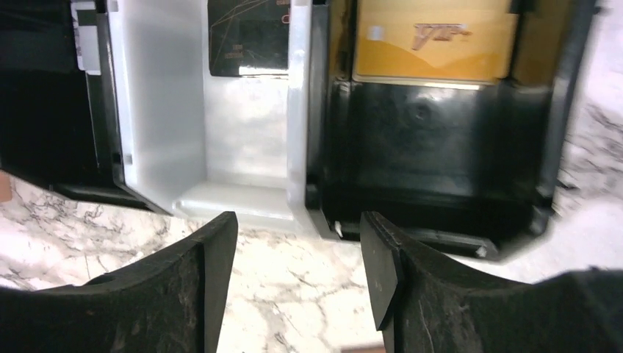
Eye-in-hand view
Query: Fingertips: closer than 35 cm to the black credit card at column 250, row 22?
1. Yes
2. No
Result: 1.
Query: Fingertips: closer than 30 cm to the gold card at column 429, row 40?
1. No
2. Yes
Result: 2.
